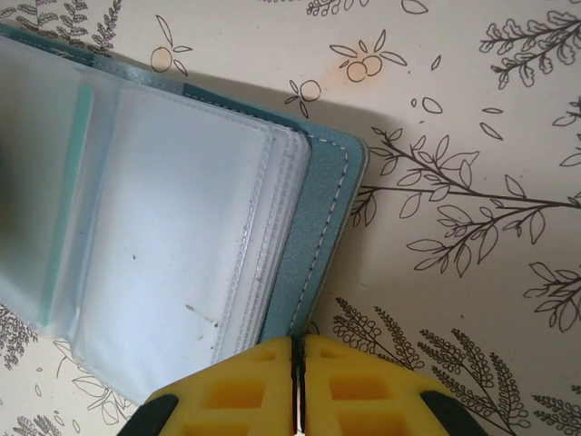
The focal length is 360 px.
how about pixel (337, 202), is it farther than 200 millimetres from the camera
No
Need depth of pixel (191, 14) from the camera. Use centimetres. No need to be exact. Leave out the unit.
11
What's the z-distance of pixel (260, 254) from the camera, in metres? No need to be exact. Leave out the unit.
0.08
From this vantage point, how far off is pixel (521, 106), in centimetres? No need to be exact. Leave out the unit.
8
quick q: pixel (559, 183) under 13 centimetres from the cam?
Yes
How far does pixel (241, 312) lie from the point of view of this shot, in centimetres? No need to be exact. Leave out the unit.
9
